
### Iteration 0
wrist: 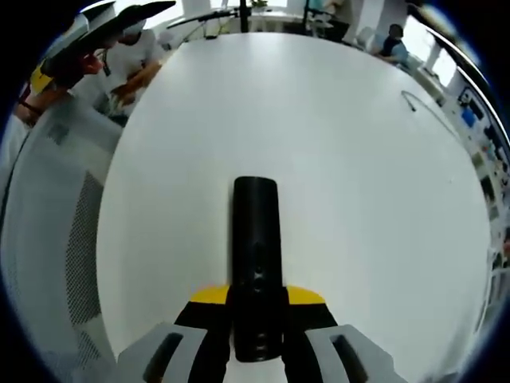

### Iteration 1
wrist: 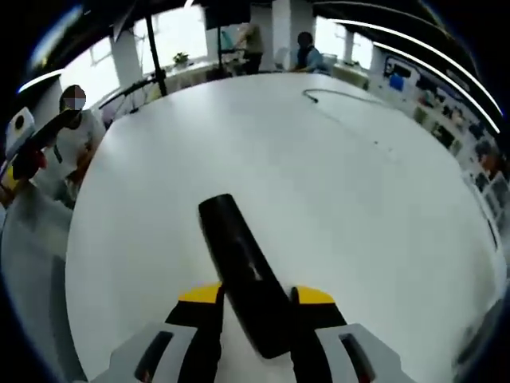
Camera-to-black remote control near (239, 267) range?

about 124 mm

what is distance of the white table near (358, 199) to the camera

about 177 mm

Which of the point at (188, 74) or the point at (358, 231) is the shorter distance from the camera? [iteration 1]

the point at (358, 231)

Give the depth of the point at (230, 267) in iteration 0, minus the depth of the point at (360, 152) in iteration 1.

-105 mm

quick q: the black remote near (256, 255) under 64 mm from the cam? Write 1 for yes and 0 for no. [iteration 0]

0

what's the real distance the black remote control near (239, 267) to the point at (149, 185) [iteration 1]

about 175 mm

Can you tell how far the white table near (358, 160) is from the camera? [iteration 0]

about 166 mm

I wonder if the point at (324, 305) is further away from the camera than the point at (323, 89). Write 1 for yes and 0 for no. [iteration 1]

0

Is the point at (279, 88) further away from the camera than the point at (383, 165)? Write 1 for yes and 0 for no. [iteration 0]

1

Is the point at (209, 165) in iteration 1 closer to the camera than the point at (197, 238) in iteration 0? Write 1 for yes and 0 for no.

0

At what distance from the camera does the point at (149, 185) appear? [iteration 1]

about 204 mm

